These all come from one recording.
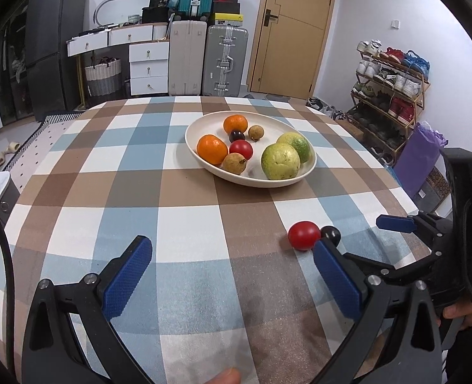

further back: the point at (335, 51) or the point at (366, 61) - the point at (335, 51)
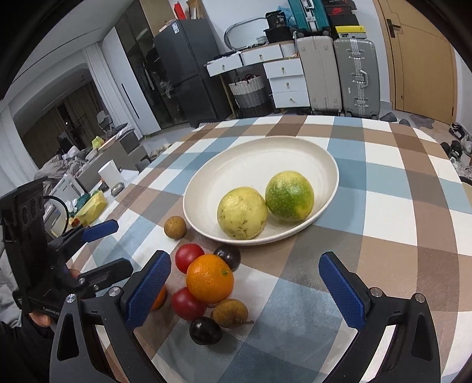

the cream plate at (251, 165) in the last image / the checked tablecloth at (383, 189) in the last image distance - 22 cm
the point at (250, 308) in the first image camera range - 17 cm
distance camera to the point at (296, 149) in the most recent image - 29 cm
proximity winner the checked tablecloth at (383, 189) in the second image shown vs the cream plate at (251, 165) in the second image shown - the checked tablecloth
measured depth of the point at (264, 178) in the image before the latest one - 31 cm
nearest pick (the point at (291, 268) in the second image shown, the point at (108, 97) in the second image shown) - the point at (291, 268) in the second image shown
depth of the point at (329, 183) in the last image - 21 cm
